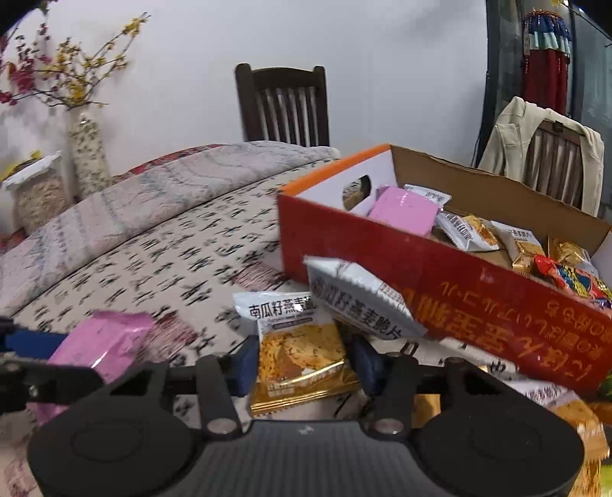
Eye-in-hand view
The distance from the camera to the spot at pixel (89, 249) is 24.6 cm.
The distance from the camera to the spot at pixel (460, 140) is 130.4 cm.
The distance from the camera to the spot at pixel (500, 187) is 26.7 cm.
